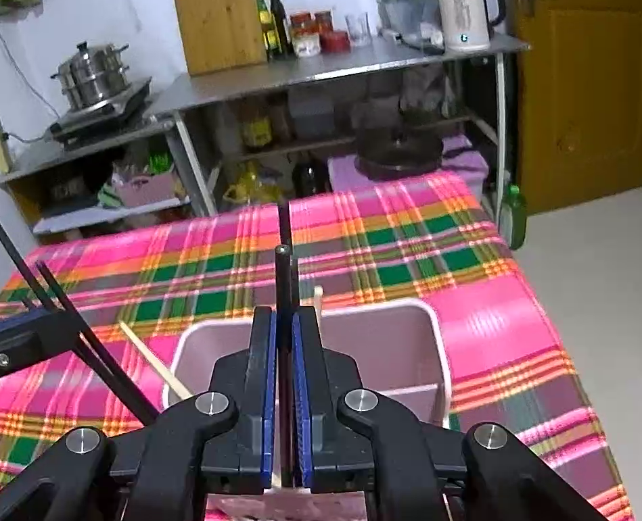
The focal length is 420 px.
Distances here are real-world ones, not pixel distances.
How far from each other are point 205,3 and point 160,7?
0.203 meters

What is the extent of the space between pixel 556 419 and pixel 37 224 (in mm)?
1687

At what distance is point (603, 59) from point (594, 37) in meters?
0.099

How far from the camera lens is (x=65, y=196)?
1.361 m

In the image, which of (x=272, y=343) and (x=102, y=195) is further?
(x=102, y=195)

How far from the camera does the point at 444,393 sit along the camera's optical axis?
0.196 m

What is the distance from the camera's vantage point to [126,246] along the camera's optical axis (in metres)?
0.601

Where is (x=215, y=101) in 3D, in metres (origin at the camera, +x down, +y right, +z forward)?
(-0.457, -0.300, 1.109)

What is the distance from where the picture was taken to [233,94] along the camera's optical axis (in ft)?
3.620

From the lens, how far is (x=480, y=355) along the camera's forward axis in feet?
1.144

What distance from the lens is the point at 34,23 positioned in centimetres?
122.6

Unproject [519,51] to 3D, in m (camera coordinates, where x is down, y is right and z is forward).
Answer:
(-0.598, 0.610, 1.024)

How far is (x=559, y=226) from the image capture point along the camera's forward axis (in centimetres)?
146.7

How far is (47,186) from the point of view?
1362 millimetres

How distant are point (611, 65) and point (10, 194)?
7.583 ft

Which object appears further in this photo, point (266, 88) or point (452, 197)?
point (266, 88)

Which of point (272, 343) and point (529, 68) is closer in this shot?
point (272, 343)

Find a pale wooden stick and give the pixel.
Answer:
[318,303]
